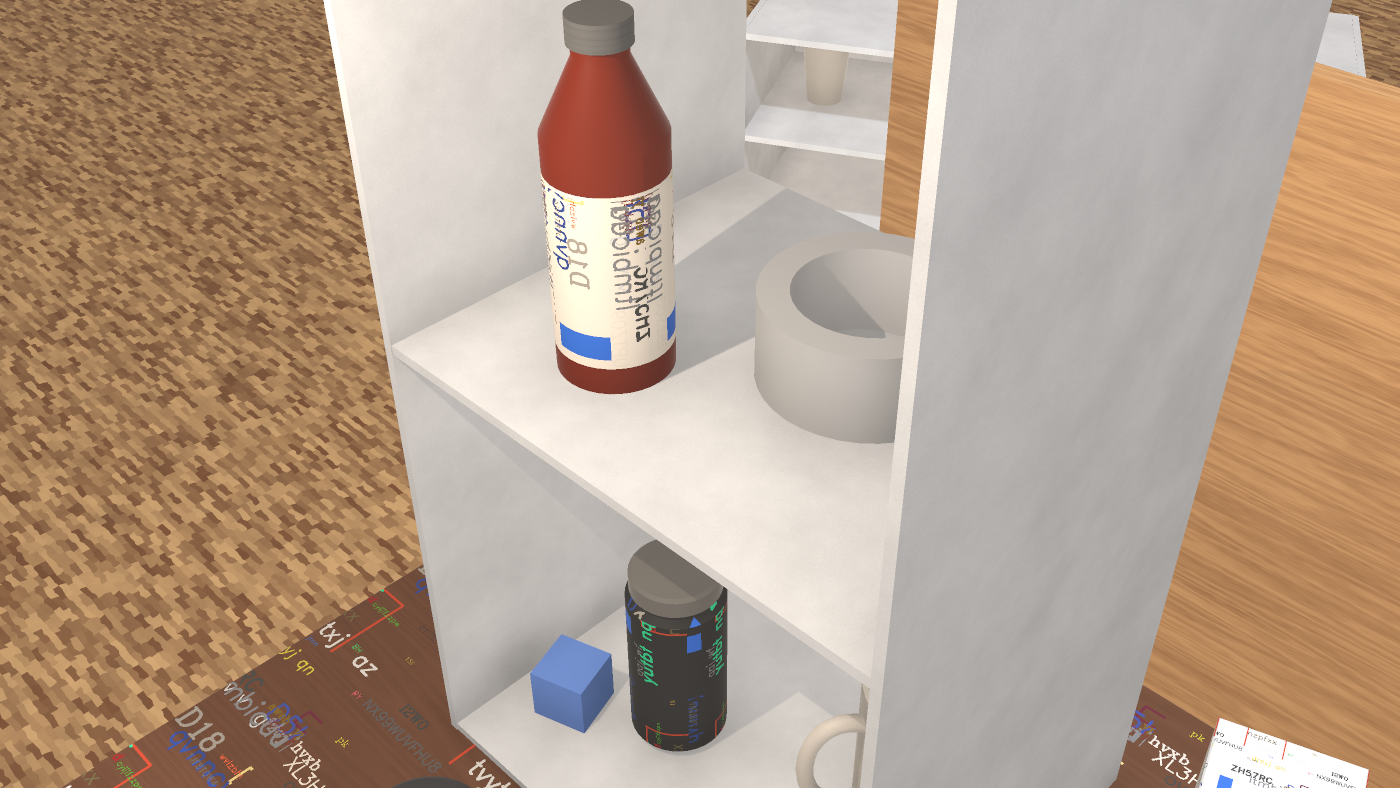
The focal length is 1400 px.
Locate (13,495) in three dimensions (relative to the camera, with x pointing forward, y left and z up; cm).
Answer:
(208.8, 102.1, -15.1)

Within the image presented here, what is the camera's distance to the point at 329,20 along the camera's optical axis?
607 mm

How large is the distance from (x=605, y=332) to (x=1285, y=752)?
357mm

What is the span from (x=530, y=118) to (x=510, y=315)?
0.332ft

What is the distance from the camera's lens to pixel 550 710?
88.5cm

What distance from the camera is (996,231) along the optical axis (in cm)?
43.7

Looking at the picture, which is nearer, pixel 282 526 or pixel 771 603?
pixel 771 603

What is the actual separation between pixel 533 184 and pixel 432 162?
6.9 centimetres

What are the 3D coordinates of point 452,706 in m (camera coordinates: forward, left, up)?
(0.879, 0.155, -0.196)

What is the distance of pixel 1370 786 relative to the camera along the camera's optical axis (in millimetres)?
1160

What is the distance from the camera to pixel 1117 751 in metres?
0.830

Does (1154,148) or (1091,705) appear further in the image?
(1091,705)

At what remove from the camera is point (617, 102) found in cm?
59.5

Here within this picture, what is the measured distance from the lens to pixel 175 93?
3.168 meters

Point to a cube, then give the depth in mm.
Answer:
(572, 683), 865 mm

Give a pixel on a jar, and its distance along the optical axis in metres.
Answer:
(675,649), 0.806 metres

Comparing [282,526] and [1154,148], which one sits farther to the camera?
[282,526]

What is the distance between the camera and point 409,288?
701mm

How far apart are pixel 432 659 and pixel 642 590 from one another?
21.6cm
